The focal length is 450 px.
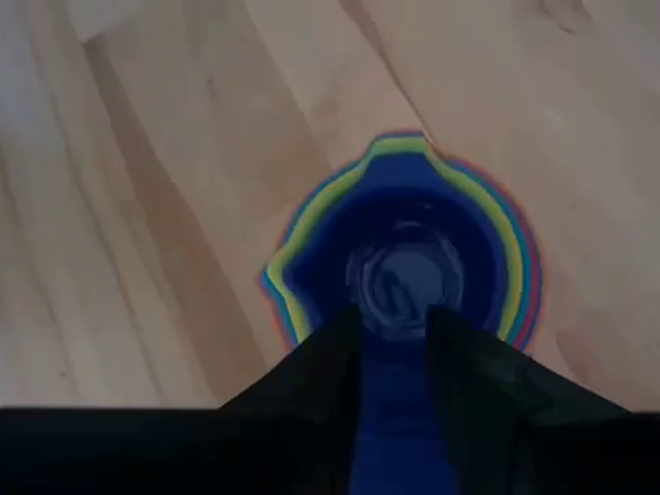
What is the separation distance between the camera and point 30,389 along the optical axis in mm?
216

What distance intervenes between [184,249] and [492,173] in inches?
5.71

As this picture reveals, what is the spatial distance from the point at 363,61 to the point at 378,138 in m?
0.043

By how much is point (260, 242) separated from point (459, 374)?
0.140 metres

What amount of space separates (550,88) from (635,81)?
0.116ft

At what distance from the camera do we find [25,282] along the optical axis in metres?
0.231

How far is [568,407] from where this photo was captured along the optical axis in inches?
2.28

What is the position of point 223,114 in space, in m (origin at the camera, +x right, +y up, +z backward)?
(-0.053, 0.067, -0.229)

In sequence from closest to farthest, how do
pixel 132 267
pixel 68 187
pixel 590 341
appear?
pixel 590 341 < pixel 132 267 < pixel 68 187

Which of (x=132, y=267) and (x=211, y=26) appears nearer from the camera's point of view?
(x=132, y=267)

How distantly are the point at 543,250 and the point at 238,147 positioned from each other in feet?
0.487

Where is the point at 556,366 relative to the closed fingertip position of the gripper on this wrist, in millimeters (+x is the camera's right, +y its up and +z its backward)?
(69, -26, -57)

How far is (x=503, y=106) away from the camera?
0.195 meters

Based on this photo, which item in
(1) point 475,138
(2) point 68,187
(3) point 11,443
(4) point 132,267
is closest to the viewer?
(3) point 11,443

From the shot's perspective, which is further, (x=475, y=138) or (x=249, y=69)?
(x=249, y=69)

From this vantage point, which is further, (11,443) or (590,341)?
(590,341)

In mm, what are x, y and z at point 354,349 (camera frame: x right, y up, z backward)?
(5, -19, -82)

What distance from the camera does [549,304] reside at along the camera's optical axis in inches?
6.72

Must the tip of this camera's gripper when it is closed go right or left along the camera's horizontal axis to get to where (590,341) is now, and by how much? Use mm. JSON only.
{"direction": "right", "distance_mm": 83}

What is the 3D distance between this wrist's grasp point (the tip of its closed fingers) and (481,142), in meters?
0.119

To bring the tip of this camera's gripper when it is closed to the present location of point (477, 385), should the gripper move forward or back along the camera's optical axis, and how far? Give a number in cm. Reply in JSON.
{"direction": "back", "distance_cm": 3.6}

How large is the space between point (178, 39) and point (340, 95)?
0.101 meters

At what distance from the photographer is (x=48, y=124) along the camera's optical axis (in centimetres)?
25.3

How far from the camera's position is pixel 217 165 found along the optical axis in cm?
22.2

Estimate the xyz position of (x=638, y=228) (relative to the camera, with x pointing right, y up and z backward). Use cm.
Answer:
(12.4, 0.8, -16.9)

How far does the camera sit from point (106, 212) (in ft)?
0.756

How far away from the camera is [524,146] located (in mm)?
188
